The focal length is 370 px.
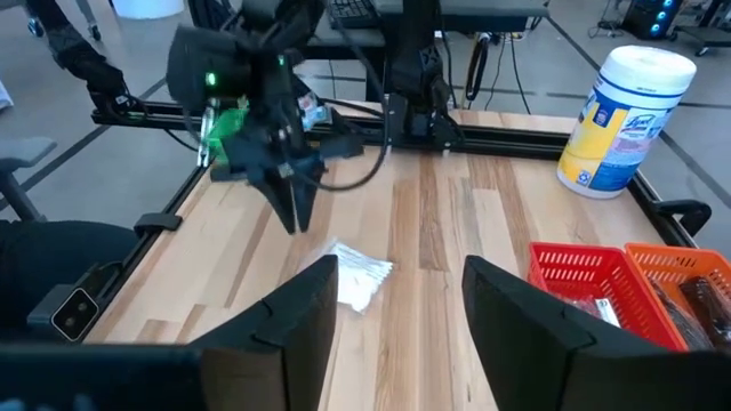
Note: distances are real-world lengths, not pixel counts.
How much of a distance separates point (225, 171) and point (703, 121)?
11.921 feet

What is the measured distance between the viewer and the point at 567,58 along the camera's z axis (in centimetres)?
365.5

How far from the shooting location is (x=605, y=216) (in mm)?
576

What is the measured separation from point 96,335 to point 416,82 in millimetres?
548

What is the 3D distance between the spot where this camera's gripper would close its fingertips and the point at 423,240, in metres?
0.425

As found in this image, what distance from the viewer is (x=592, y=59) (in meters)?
3.646

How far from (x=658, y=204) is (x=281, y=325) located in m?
0.680

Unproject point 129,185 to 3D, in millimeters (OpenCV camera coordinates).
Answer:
(-1223, -114, 1899)

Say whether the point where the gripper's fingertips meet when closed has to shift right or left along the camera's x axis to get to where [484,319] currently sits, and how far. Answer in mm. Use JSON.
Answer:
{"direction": "right", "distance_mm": 18}

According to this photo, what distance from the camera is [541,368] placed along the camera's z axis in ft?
0.217

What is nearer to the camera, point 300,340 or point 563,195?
point 300,340

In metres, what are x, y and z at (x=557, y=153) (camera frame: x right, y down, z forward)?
(0.357, -0.101, 0.685)

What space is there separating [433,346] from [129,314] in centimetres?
34.7

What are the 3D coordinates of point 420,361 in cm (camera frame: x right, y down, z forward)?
(5.8, 16.3, 39.1)

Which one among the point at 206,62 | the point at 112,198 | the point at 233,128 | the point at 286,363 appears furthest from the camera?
the point at 112,198

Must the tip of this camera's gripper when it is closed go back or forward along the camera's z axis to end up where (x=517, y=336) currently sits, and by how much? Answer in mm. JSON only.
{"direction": "back", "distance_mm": 36}

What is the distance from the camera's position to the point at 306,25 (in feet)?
1.258

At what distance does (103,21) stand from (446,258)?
506.8 centimetres

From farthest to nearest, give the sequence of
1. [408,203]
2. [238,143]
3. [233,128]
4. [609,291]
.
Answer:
[233,128]
[408,203]
[609,291]
[238,143]

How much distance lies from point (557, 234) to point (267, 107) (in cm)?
44.0

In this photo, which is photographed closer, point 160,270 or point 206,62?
point 206,62

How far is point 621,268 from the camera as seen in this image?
1.429ft

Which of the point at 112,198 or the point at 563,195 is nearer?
the point at 563,195

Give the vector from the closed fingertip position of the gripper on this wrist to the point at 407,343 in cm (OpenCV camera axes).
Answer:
(3.5, 13.1, 29.7)

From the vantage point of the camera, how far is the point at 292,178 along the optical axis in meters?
0.419

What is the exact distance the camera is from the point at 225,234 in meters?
0.522

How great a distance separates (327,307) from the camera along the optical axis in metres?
0.088
